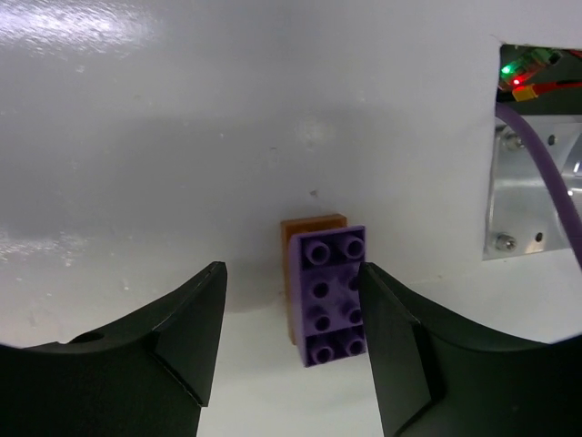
Prompt: What's the depth to the purple lego at column 334, row 295?
Response: ~162mm

Prompt: Less than 300mm between the lens and the orange lego at column 314, row 223? Yes or no?
Response: yes

Prompt: How much more remote from the camera is the spot at pixel column 564, row 311 than the spot at pixel column 175, row 65?
Response: ~105mm

